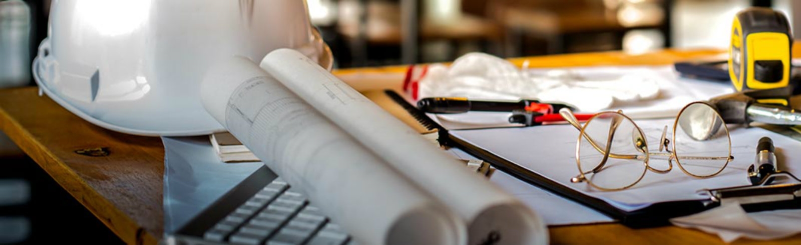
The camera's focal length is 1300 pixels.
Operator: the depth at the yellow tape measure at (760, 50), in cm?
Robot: approx. 118.0 cm
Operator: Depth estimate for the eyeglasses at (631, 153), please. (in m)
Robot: approx. 0.963 m
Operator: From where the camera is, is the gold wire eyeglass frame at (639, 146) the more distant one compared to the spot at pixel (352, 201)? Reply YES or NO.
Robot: YES
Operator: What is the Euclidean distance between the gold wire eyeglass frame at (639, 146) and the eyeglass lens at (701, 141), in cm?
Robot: approx. 7.5 cm
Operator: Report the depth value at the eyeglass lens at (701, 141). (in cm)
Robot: approx. 101.0 cm
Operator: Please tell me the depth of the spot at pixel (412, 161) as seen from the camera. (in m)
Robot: approx. 0.786 m
